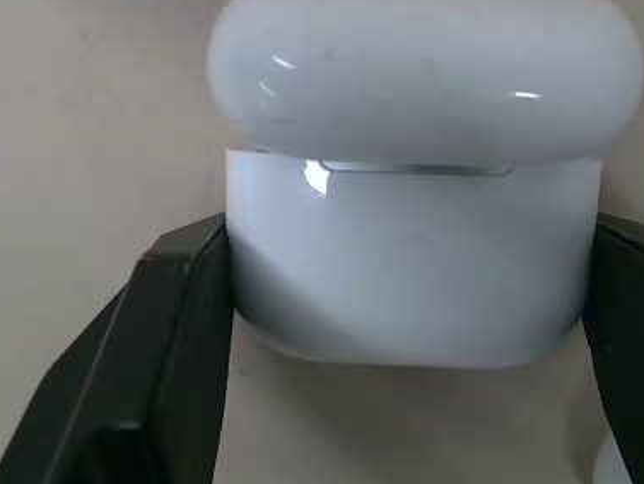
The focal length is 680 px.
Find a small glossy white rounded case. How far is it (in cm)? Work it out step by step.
Position in the image: (412, 216)
Edge pixels: (228, 169), (599, 178)
Apparent size = √((599 − 228)² + (178 − 169)²) = 371 px
True size ≈ 4.8 cm
Distance from the camera = focal length × true size / apparent size = 680 × 4.8 / 371 = 8.8 cm
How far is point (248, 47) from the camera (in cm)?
7.2
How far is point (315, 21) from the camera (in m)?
0.071
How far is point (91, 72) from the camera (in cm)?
9.8
